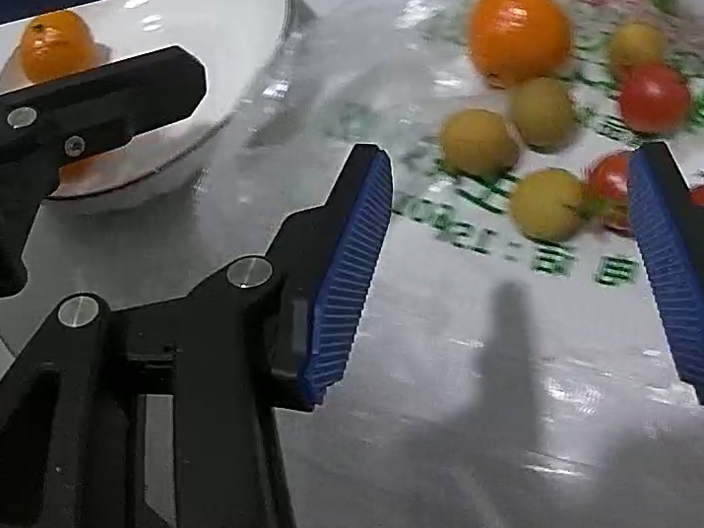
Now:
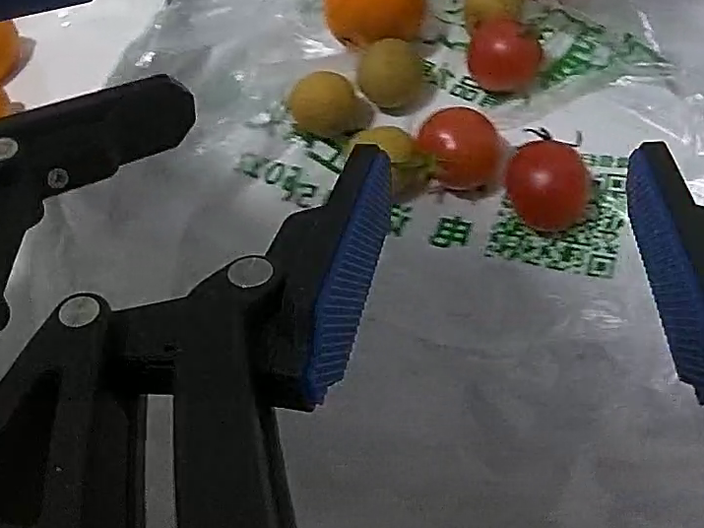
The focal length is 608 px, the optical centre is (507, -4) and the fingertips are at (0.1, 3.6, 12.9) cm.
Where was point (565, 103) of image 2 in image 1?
out of view
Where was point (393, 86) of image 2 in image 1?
[554, 126]
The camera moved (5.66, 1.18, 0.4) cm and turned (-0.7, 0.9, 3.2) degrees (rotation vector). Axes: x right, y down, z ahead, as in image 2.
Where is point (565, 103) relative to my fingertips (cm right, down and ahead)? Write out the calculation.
Same point in image 1: out of view, so can't triangulate
Depth ≈ 22.4 cm
Right of the camera = (x - centre x) · depth / focal length = (565 - 507) · 22.4 / 608 = 2.1 cm
Down from the camera = (y - centre y) · depth / focal length = (103 - (-4)) · 22.4 / 608 = 3.9 cm
Offset = (right, down, depth) - fingertips = (2.1, 3.9, 22.4) - (0.1, 3.6, 12.9) = (2.0, 0.3, 9.5) cm
Would the fingertips close on that exact spot? no
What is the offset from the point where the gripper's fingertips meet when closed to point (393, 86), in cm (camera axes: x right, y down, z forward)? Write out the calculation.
Same point in image 1: (554, 126)
Lens distortion: small
Without the rotation = (554, 126) rotated by (0.7, -0.9, -3.2) degrees = (551, 116)
Parallax in x = 551 - 393 = 158 px
Pixels from centre = 551 - 507 = 44 px
Depth = (focal length · move right - pixels from centre · move ahead) / parallax = (608 · 5.66 - 44 · 0.4) / 158 = (3441.28 - 17.6) / 158 = 3423.68 / 158 = 21.7 cm
Right of the camera = (x - centre x) · depth / focal length = (393 - 507) · 21.7 / 608 = -4.1 cm
Down from the camera = (y - centre y) · depth / focal length = (86 - (-4)) · 21.7 / 608 = 3.2 cm
Offset = (right, down, depth) - fingertips = (-4.1, 3.2, 21.7) - (0.1, 3.6, 12.9) = (-4.2, -0.4, 8.8) cm
Would the fingertips close on that exact spot? no
